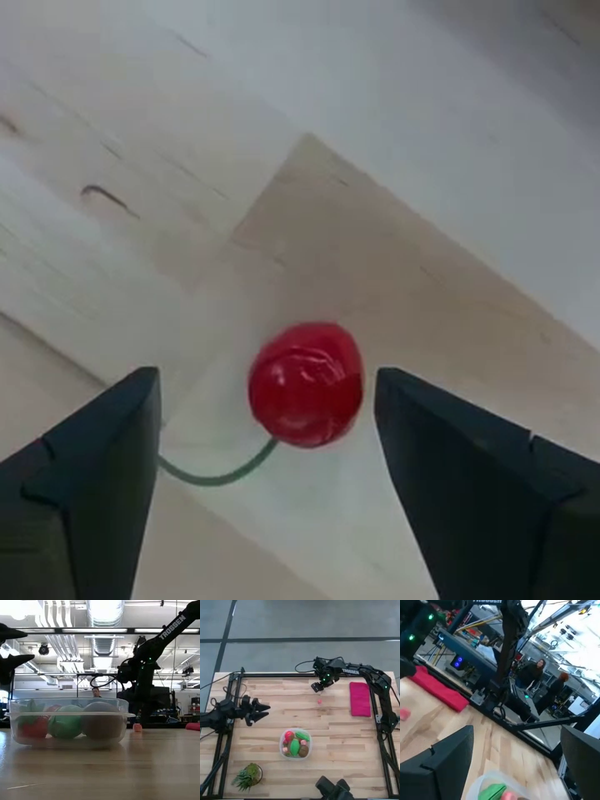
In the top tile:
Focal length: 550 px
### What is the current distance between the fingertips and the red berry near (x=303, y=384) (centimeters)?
0.4 centimeters

